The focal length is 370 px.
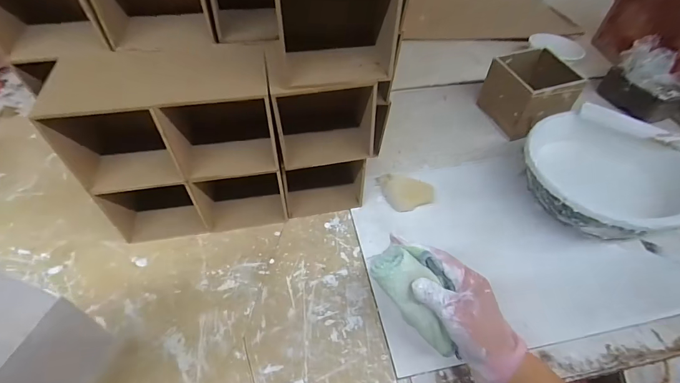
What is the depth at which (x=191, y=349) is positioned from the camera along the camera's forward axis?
1.385 feet

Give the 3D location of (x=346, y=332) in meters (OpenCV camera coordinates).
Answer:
(0.008, 0.168, 0.437)

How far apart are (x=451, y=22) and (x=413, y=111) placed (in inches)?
16.13

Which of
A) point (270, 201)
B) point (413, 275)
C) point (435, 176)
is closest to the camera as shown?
point (413, 275)

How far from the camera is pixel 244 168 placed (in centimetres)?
46.4

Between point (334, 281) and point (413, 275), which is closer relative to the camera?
point (413, 275)

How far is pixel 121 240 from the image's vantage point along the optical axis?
20.11 inches

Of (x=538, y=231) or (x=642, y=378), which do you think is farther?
(x=642, y=378)

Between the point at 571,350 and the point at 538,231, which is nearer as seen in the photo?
the point at 571,350

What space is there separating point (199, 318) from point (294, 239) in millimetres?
155

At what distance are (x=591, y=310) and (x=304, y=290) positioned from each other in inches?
17.47

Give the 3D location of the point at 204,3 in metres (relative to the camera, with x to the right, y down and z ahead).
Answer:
(-0.146, -0.204, 0.397)

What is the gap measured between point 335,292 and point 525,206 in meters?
0.32

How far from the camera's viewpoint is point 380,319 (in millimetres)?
445

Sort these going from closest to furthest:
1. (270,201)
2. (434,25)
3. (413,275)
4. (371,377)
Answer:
(413,275) < (371,377) < (270,201) < (434,25)

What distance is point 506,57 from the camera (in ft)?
2.12

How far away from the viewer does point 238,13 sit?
481 mm

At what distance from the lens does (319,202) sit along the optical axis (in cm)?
55.7

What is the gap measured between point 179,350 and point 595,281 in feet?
1.93

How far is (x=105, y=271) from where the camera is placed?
483 mm

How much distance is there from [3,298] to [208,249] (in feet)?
0.91

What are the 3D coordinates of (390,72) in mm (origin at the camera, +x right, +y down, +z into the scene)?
(52, -123, 379)

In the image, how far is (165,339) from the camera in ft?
1.40
